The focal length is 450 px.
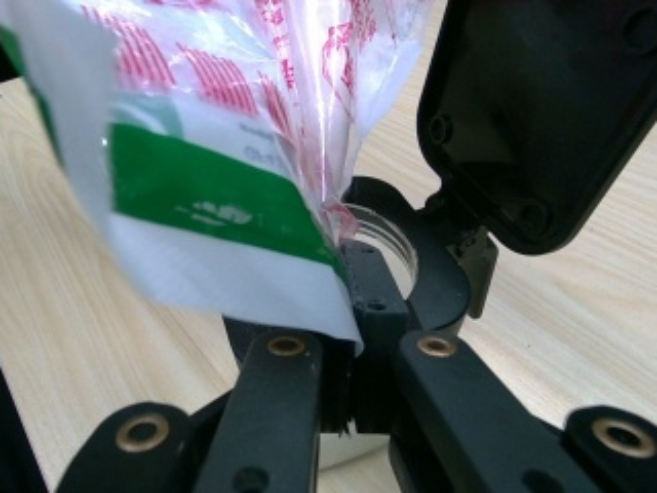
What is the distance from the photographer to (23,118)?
1.092ft

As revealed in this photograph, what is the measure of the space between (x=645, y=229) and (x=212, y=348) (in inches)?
9.42

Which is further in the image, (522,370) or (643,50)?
(522,370)

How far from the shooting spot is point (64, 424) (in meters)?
0.183

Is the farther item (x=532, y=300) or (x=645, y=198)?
(x=645, y=198)

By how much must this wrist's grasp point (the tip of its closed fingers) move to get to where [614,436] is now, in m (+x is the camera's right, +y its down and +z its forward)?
(0.035, 0.018, -0.054)

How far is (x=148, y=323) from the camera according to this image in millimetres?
216

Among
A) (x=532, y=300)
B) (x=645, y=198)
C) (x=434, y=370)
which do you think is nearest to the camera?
(x=434, y=370)

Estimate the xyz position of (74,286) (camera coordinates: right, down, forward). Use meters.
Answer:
(-0.136, 0.022, 0.230)

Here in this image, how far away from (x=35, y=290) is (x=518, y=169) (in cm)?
23.8

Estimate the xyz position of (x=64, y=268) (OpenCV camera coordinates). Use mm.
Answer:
(-147, 12, 238)

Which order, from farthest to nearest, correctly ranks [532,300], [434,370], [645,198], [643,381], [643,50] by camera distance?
[645,198] → [532,300] → [643,381] → [643,50] → [434,370]

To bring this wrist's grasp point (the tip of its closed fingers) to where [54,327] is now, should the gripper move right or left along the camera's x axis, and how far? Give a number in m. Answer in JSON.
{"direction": "left", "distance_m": 0.139}

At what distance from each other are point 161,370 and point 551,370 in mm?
174

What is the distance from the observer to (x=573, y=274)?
0.235 m

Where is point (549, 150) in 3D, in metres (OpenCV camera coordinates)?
(0.058, -0.025, 0.121)

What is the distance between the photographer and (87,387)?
0.194 m

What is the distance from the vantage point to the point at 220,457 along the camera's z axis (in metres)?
0.052

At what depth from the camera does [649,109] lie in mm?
97

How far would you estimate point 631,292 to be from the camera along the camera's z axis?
0.228 metres

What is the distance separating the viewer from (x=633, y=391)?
196 millimetres

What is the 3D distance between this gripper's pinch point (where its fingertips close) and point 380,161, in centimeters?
19.4

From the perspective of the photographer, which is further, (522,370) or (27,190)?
(27,190)

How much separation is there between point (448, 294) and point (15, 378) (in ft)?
0.652

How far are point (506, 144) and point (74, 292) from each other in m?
0.216

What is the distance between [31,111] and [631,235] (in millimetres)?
421

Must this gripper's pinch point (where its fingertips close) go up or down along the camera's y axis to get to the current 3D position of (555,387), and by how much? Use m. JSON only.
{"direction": "down", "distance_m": 0.054}
